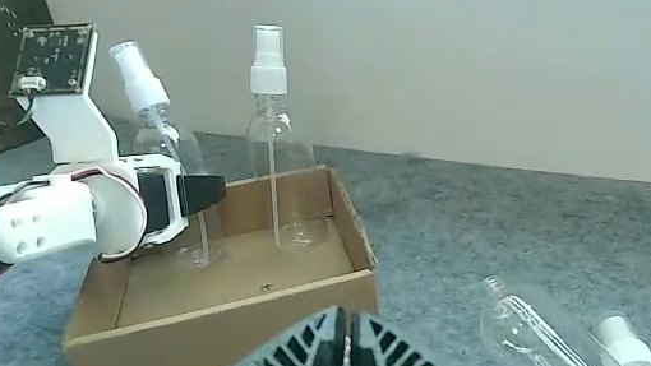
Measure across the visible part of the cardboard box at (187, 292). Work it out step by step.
Real size ≈ 16.3 cm
Edge pixels: (62, 341), (361, 225)
Size in pixels = √((361 - 62)² + (341 - 225)²) = 321 px
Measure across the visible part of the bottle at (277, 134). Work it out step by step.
Real size ≈ 13.0 cm
Edge pixels: (255, 58), (310, 244)
Size in pixels = √((310 - 255)² + (244 - 58)²) = 194 px
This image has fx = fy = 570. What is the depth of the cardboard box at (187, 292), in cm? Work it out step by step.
Depth = focal length · real size / size in pixels = 570 · 16.3 / 321 = 28.9 cm
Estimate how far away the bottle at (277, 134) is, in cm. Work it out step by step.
Depth = focal length · real size / size in pixels = 570 · 13.0 / 194 = 38.2 cm
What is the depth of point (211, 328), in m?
0.281
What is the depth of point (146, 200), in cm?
29.4
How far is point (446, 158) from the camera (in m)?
0.500
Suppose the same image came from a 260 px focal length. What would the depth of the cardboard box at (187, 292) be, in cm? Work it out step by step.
Depth = focal length · real size / size in pixels = 260 · 16.3 / 321 = 13.2 cm
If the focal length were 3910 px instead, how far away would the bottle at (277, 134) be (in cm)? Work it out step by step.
Depth = focal length · real size / size in pixels = 3910 · 13.0 / 194 = 262.0 cm
